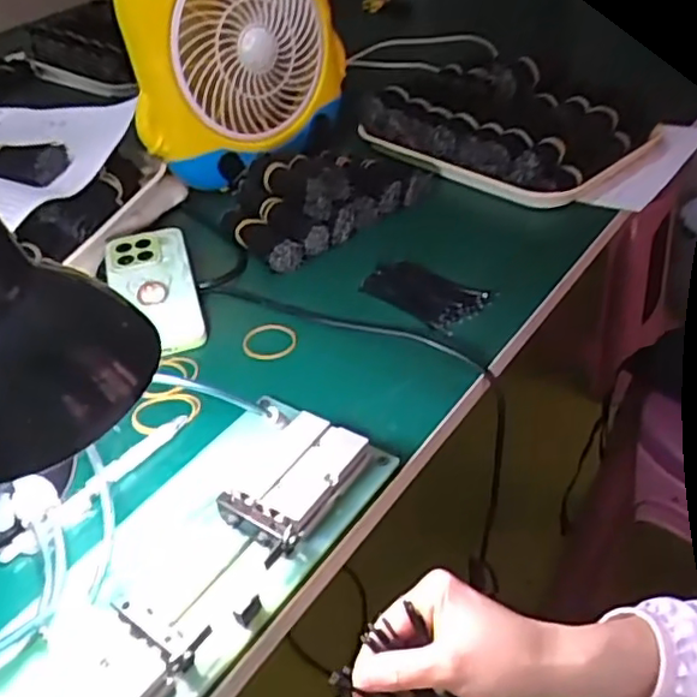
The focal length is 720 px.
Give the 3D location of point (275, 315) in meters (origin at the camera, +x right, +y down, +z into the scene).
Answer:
(-0.063, -0.029, 0.628)

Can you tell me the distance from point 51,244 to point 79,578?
1.126 feet

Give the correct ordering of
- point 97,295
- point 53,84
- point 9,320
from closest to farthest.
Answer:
point 9,320 < point 97,295 < point 53,84

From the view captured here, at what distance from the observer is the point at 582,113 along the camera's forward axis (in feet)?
2.553

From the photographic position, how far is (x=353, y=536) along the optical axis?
449 millimetres

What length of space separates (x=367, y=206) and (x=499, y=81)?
24.8 cm

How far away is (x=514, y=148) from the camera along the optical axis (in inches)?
28.20

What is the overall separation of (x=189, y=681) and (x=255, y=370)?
252 millimetres

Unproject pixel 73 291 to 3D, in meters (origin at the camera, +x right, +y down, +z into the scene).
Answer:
(-0.123, -0.026, 0.322)

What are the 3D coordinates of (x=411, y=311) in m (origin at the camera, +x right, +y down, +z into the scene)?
(0.053, -0.031, 0.611)

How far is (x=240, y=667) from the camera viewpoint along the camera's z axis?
388 millimetres

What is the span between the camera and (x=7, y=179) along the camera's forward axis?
671mm

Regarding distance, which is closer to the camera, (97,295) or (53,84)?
(97,295)

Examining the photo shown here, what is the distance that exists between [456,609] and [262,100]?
1.927ft

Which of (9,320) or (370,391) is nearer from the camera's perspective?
(9,320)

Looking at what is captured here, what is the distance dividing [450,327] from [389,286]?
7.9 cm

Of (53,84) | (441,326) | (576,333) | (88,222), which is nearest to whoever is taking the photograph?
(441,326)

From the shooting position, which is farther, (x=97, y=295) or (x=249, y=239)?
(x=249, y=239)

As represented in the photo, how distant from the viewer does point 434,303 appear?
608 millimetres

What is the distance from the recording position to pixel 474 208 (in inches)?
32.37

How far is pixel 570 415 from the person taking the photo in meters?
1.384

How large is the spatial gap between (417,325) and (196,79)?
0.360 m

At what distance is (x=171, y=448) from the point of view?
0.514 metres
